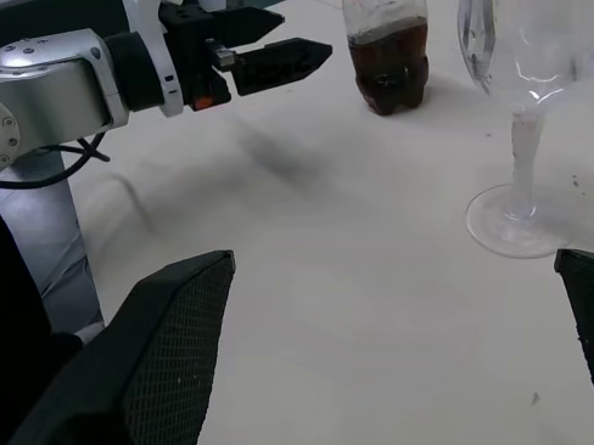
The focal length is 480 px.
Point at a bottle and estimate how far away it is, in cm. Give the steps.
Position in the image: (384, 1)
Edges: (345, 26), (426, 13)
Size in pixels = √((426 - 345)² + (26 - 13)²) = 82 px
Physical size ≈ 6.4 cm
Distance = focal length × physical size / size in pixels = 480 × 6.4 / 82 = 37.5 cm
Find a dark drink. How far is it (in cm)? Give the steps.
Position in the image: (390, 52)
Edges: (386, 26), (403, 104)
Size in pixels = √((403 - 386)² + (104 - 26)²) = 80 px
Physical size ≈ 6.8 cm
Distance = focal length × physical size / size in pixels = 480 × 6.8 / 80 = 40.8 cm
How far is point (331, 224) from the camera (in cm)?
32.5
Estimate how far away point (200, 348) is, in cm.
8.2
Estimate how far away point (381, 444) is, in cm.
21.0
